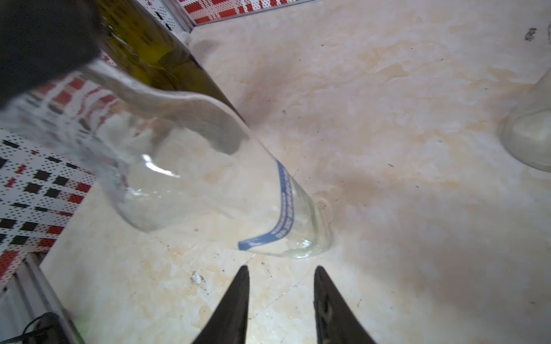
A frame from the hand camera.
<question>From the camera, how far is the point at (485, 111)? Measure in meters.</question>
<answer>Roughly 0.219 m</answer>
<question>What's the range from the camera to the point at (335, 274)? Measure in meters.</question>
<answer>Roughly 0.212 m</answer>
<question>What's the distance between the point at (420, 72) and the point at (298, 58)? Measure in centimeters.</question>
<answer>Roughly 20.6 cm</answer>
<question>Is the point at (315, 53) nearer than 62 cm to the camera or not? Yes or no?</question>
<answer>Yes</answer>
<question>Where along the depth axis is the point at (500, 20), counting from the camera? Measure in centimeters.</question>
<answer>Roughly 25.4 cm</answer>
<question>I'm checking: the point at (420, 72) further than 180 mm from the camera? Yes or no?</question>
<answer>Yes</answer>
